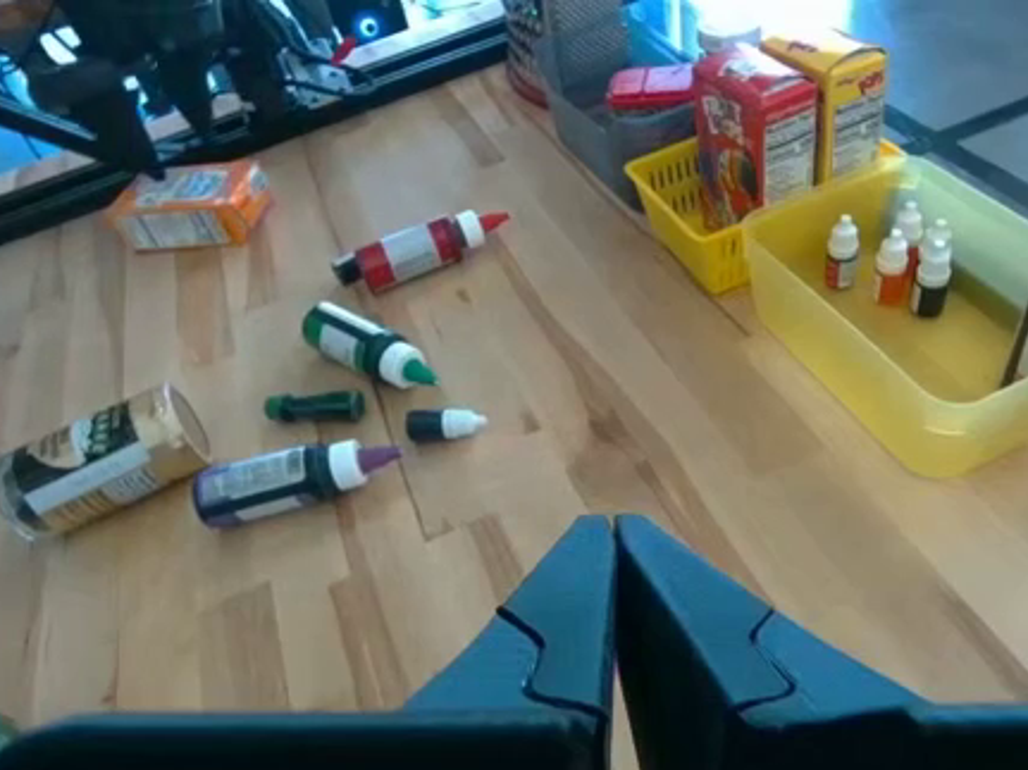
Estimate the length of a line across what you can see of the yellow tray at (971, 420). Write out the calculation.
Actual span ≈ 13.7 cm
Edge pixels: (834, 395), (1015, 215)
Apparent span = √((1015 - 834)² + (395 - 215)²) = 255 px
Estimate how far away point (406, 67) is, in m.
0.825
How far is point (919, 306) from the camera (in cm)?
45.9
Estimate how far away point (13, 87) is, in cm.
71.5
